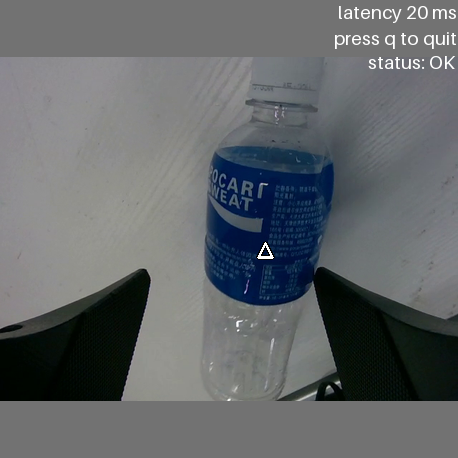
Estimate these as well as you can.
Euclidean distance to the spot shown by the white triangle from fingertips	3.0 cm
